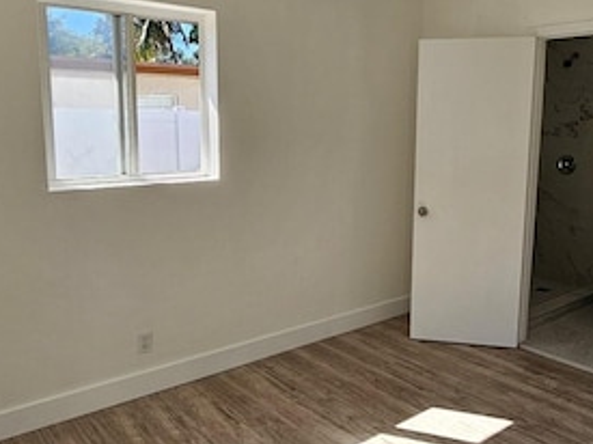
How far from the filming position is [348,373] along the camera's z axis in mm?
3262

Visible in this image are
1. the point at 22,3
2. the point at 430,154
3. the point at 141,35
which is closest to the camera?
the point at 22,3

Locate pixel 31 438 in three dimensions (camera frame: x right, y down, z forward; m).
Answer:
(-1.18, 0.97, 2.67)

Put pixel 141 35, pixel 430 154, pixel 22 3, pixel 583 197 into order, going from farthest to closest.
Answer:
pixel 583 197, pixel 430 154, pixel 141 35, pixel 22 3

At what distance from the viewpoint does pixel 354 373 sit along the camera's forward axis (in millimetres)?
3257

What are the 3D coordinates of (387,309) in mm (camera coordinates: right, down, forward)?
(684, 634, 4126)

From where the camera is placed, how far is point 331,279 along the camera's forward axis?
3.78 m

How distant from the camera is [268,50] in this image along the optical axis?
320 cm

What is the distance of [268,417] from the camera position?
2816 mm

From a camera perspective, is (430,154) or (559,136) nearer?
(430,154)

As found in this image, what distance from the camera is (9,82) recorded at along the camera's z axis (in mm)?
2452

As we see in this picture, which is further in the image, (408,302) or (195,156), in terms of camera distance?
(408,302)

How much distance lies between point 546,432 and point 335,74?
7.59ft

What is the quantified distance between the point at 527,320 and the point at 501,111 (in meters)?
1.45

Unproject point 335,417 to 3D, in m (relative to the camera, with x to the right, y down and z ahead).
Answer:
(0.21, 0.95, 2.80)

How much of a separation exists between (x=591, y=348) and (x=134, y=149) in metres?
3.02

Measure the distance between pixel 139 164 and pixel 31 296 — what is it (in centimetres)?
80

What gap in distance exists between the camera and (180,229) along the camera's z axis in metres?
3.04

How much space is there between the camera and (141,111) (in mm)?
2927

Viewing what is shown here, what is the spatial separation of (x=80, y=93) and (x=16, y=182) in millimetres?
534

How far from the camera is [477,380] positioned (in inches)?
124

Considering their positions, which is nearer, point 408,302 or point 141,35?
point 141,35

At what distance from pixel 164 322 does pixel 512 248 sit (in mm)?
2121
